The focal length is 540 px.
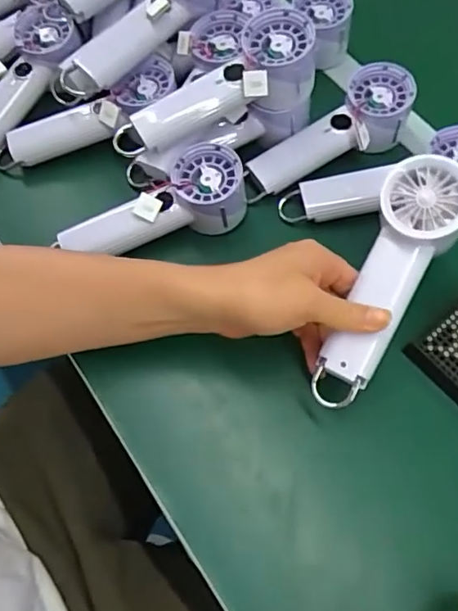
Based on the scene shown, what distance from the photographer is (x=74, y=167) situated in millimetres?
540

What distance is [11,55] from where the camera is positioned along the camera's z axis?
54.3 cm

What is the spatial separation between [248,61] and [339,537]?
0.408 m

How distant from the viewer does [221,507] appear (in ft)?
1.511

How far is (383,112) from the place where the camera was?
51.9cm

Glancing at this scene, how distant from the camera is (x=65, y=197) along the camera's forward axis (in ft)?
1.797

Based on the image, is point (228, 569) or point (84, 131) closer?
point (228, 569)

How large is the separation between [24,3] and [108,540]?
0.569 meters

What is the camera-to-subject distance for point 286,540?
44.9cm

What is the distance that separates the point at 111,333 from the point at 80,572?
0.265 m

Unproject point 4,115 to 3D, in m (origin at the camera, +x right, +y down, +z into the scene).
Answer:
(-0.228, -0.192, 0.537)

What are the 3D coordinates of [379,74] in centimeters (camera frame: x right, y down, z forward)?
(14.8, -22.6, 52.6)

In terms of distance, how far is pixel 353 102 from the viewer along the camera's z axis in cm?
53.4

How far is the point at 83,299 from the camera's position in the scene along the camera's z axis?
39.7 cm

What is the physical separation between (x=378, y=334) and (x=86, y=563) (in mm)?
365

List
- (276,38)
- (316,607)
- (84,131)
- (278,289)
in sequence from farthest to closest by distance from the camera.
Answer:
(84,131), (276,38), (316,607), (278,289)

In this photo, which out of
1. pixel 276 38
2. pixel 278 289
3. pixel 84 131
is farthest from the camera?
pixel 84 131

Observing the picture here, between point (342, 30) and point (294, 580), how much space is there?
535mm

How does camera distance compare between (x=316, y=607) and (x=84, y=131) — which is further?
(x=84, y=131)

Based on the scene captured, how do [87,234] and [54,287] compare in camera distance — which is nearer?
[54,287]

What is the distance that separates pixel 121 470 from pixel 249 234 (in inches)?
11.22

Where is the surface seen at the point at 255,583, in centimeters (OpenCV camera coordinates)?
(2.1, 22.1, 43.8)

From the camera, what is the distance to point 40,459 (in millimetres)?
570
